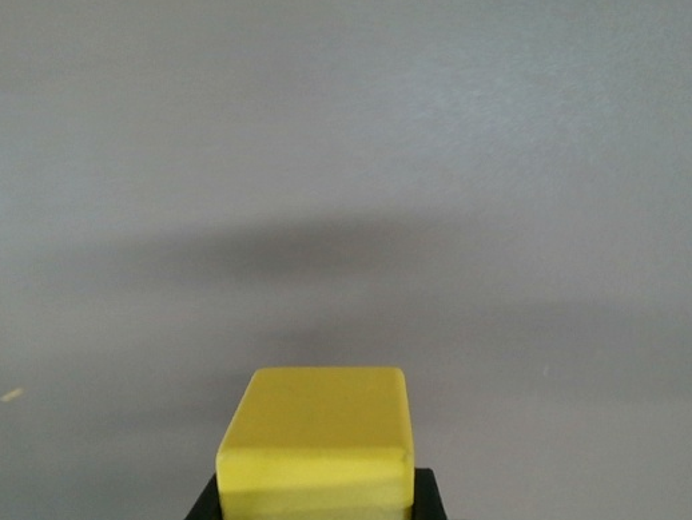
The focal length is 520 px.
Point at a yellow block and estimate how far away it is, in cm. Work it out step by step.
Location: (315, 465)
Opposite edges: (218, 484), (413, 484)
Apparent size = 413 − 218 = 195 px
Real size ≈ 5.1 cm
Distance = focal length × real size / apparent size = 520 × 5.1 / 195 = 13.6 cm
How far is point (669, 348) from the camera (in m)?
0.274
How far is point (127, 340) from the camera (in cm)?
30.1
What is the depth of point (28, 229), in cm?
28.8
